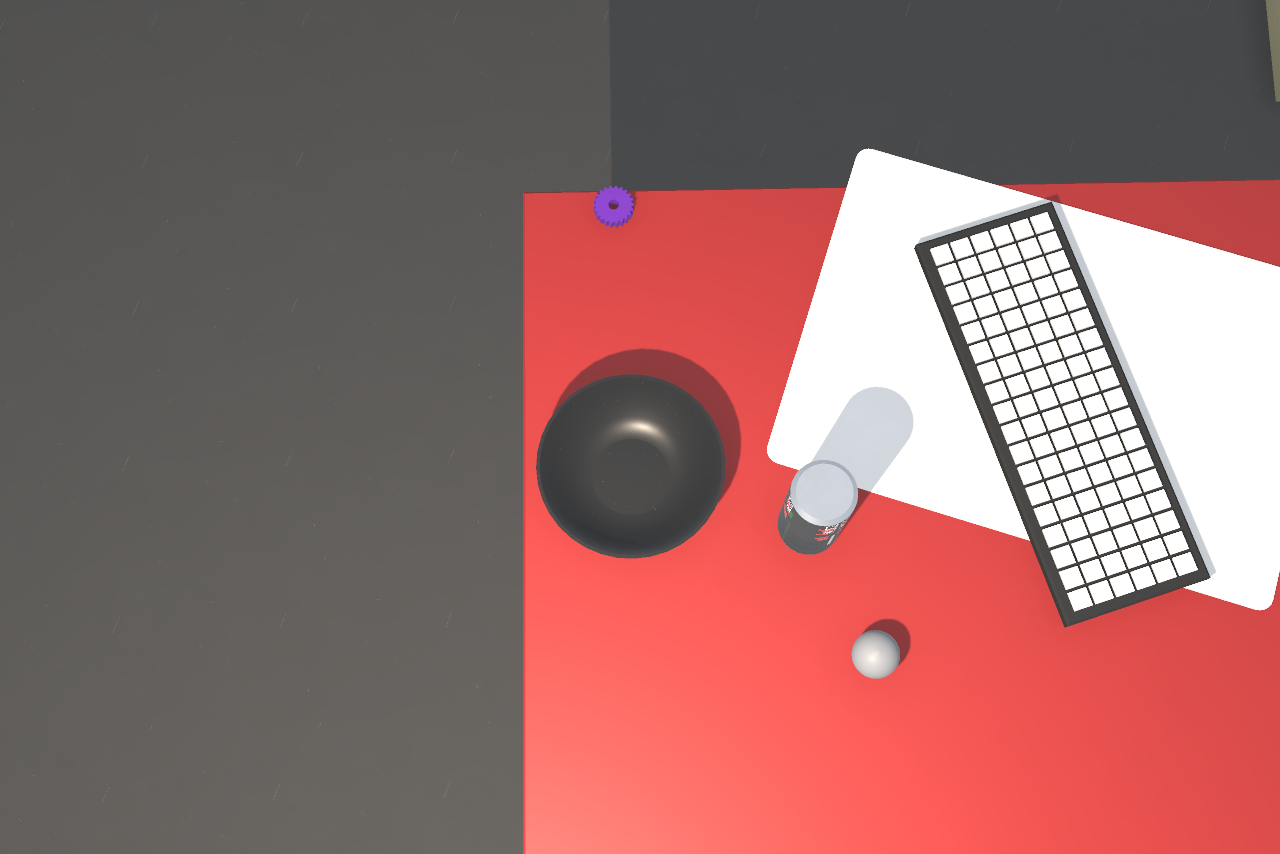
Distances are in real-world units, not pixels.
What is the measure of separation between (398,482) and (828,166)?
0.689m

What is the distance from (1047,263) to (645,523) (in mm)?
425

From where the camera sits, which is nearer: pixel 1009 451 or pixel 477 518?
pixel 1009 451

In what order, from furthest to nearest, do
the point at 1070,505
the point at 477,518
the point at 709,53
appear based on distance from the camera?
1. the point at 709,53
2. the point at 477,518
3. the point at 1070,505

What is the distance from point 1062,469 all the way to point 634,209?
0.441 meters

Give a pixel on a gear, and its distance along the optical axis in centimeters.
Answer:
[615,199], 147.6 centimeters

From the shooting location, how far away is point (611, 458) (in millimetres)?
1422

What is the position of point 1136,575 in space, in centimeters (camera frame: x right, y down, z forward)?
(41.7, 12.5, 138.2)

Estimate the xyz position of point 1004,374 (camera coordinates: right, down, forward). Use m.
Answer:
(0.316, -0.046, 1.426)

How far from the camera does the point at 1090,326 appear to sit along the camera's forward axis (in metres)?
1.439

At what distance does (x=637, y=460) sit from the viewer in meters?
1.422

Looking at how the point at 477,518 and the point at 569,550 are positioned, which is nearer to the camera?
the point at 569,550

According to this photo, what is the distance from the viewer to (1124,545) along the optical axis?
1388mm

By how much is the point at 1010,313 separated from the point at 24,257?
1.307 meters

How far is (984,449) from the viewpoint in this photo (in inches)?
56.18

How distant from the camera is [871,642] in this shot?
1.349 m

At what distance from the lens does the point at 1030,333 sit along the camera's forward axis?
56.65 inches

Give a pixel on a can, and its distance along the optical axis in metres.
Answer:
[817, 506], 1.279 metres

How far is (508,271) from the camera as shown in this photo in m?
2.108
